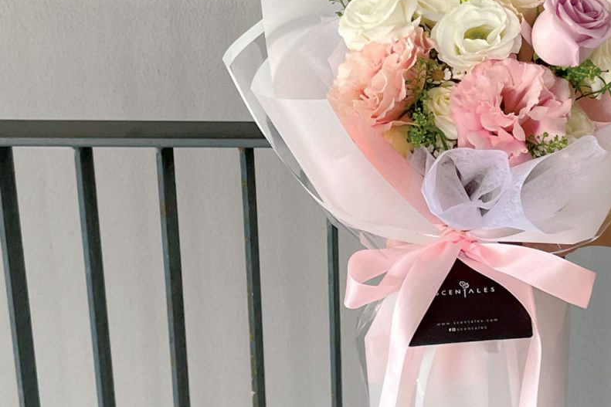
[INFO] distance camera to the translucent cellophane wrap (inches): 38.3
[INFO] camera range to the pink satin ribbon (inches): 38.7
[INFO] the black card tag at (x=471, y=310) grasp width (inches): 2.9
